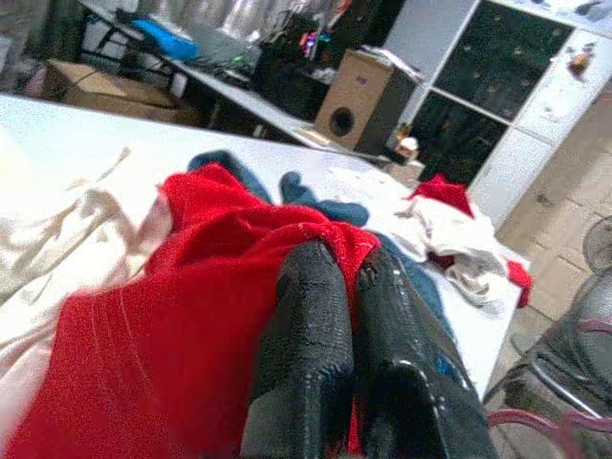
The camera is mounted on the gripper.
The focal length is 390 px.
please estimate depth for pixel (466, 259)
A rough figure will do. The distance between the lens and pixel (466, 259) is 714 millimetres.
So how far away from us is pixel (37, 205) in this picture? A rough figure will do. The scene depth at pixel (37, 205) is 237 millimetres.
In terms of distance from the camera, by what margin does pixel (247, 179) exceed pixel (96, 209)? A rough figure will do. From the viewpoint, pixel (247, 179) is farther than pixel (96, 209) by approximately 198 millimetres.
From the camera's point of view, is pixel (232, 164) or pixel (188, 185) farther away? Between pixel (188, 185) and pixel (232, 164), the greater distance from the camera belongs to pixel (232, 164).
